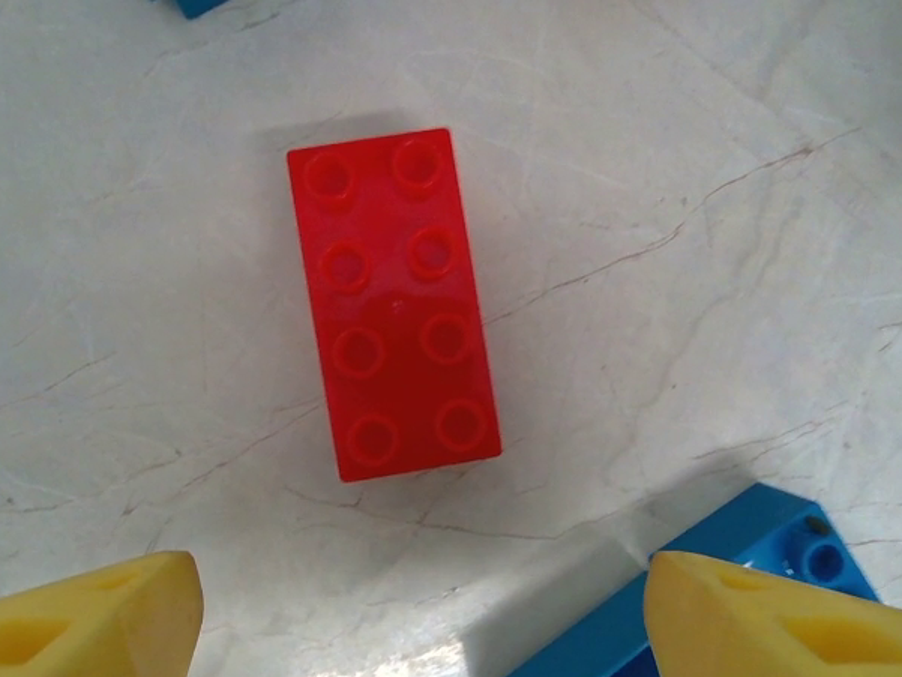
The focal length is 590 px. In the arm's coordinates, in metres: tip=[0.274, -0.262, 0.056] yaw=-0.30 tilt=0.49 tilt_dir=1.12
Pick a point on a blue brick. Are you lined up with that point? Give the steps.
Blue brick: at (602, 643)
Spot straight below the gripper: (409, 527)
Gap right in the image ≈ 0.038 m
Gap up in the image ≈ -0.022 m
Image right, in the arm's axes = (cos(yaw), sin(yaw)) = (cos(-0.30), sin(-0.30)) = (0.955, -0.296)
Image up, in the arm's axes = (-sin(yaw), cos(yaw)) = (0.296, 0.955)
Move = gap right * image right + gap up * image up = 0.038 * (0.955, -0.296) + (-0.022) * (0.296, 0.955) = (0.030, -0.032) m
Target = tip + move = (0.274, -0.262) + (0.030, -0.032) = (0.304, -0.294) m
Length of the move = sqrt(0.030^2 + (-0.032)^2) = 0.044 m
Lined up (within 0.02 m)? 0.044 >= 0.02, so no
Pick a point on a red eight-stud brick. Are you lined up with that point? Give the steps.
Red eight-stud brick: at (393, 305)
Spot straight below the gripper: (409, 527)
Gap right in the image ≈ -0.004 m
Gap up in the image ≈ 0.046 m
Image right, in the arm's axes = (cos(yaw), sin(yaw)) = (cos(-0.30), sin(-0.30)) = (0.955, -0.296)
Image up, in the arm's axes = (-sin(yaw), cos(yaw)) = (0.296, 0.955)
Move = gap right * image right + gap up * image up = -0.004 * (0.955, -0.296) + 0.046 * (0.296, 0.955) = (0.010, 0.045) m
Target = tip + move = (0.274, -0.262) + (0.010, 0.045) = (0.284, -0.217) m
Length of the move = sqrt(0.010^2 + 0.045^2) = 0.046 m
Lined up (within 0.02 m)? 0.046 >= 0.02, so no
